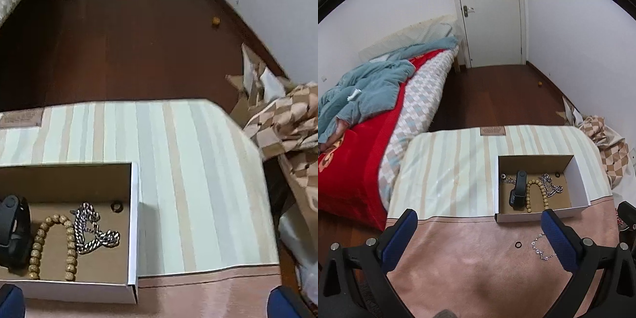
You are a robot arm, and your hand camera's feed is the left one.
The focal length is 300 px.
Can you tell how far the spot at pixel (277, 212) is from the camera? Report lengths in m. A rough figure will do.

0.81 m

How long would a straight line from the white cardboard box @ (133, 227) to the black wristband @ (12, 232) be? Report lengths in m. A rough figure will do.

0.13 m

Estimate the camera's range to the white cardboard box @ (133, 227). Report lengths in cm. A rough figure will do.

24 cm

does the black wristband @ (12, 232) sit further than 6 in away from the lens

Yes

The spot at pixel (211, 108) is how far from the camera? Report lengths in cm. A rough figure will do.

44 cm

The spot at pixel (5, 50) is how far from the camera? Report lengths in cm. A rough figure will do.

147 cm

